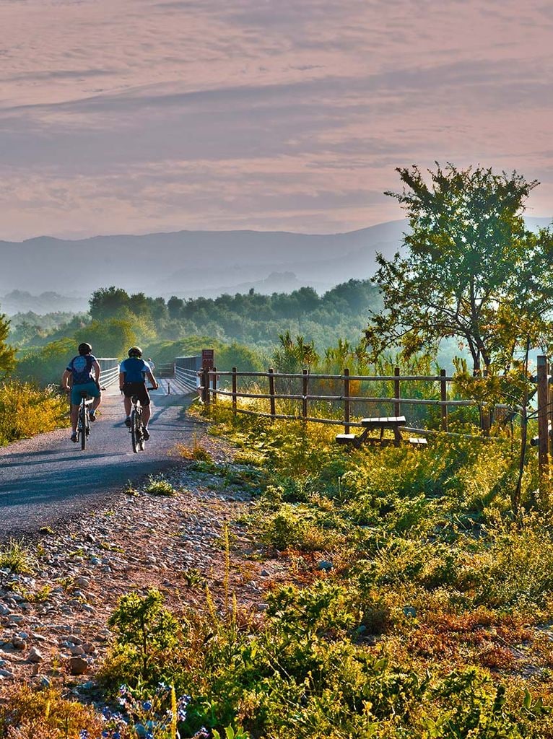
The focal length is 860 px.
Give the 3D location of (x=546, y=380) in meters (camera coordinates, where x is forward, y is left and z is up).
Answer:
(11.28, -3.53, -0.15)

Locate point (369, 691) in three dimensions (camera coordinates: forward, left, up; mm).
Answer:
(4453, -484, -1668)

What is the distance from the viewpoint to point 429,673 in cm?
468

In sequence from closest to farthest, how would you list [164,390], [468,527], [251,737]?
[251,737] < [468,527] < [164,390]

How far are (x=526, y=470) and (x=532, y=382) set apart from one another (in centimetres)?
124

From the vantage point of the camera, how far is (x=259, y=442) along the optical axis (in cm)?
1698

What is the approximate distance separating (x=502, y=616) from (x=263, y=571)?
221cm

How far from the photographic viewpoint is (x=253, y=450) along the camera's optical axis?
15.5 m

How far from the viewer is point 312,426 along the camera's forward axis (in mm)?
18922

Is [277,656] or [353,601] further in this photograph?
[353,601]

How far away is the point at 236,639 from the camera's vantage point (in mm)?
5500

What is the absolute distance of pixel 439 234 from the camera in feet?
64.2

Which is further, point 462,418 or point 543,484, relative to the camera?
point 462,418

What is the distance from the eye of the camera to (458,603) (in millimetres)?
6828

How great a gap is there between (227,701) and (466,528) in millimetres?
5746

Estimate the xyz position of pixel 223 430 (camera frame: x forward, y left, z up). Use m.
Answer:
(18.70, 1.15, -1.33)

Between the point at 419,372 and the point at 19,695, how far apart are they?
17.4m

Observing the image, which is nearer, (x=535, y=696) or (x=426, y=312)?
(x=535, y=696)

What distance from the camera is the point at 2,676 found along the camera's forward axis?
190 inches

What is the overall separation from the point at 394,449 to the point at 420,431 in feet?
7.33

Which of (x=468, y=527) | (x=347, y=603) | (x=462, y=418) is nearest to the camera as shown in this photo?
(x=347, y=603)

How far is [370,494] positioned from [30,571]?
16.3 feet

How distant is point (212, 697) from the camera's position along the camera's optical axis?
4.48 meters
